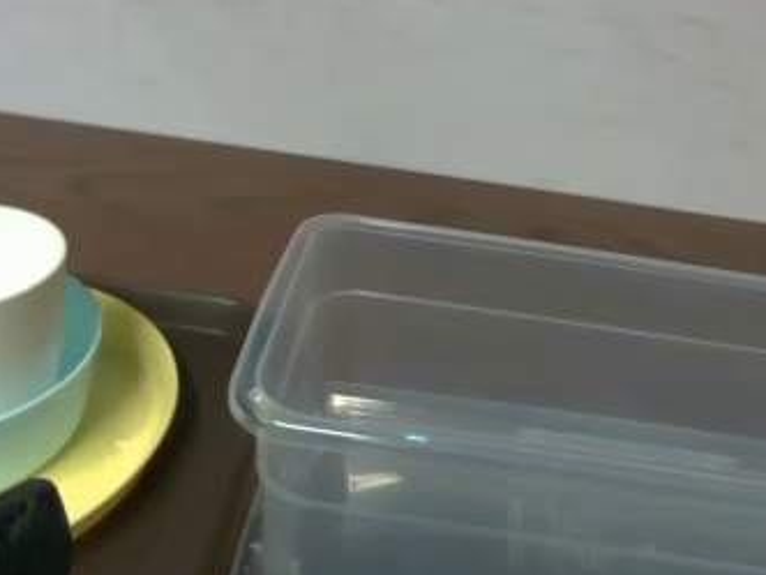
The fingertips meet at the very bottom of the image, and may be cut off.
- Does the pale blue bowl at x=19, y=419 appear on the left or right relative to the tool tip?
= left
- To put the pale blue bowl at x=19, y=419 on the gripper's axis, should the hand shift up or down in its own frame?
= down
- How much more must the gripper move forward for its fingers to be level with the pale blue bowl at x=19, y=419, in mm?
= 143
